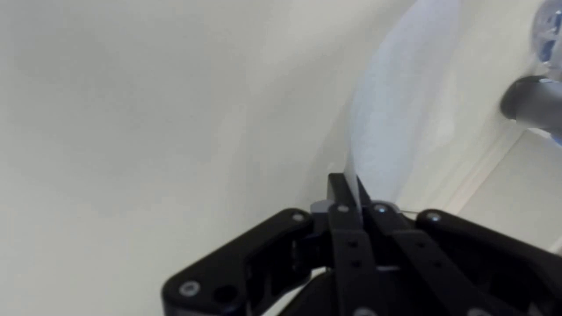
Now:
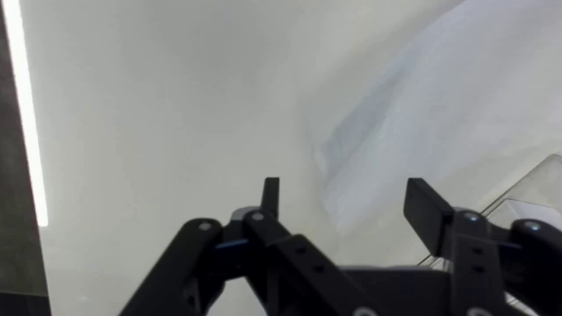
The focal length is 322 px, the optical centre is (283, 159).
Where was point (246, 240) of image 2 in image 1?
on the gripper
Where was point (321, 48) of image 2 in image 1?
[171, 168]
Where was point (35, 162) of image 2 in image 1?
out of view
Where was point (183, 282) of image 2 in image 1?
on the gripper
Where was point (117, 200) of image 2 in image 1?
out of view
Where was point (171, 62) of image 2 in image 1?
[13, 203]
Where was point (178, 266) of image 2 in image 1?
on the gripper
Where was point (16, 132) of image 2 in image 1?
out of view
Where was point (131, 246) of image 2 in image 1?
out of view
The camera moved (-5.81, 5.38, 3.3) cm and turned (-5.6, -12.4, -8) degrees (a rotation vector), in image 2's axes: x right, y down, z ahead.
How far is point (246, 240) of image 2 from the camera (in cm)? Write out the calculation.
In image 1: it moves with the camera, so can't triangulate
Depth by eye ≈ 11.4 cm
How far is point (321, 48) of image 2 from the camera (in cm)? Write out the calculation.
In image 1: (171, 168)
Lens distortion: small
Corrected for the turn = (171, 168) rotated by (5.6, 12.4, 8) degrees = (246, 127)
Parallax in y = 127 - 48 = 79 px
Pixels from centre = 127 - 159 = -32 px
Depth = (focal length * move down - pixels from centre * move ahead) / parallax = (322 * 5.38 - (-32) * 3.3) / 79 = (1732.36 - (-105.6)) / 79 = 1837.96 / 79 = 23.3 cm
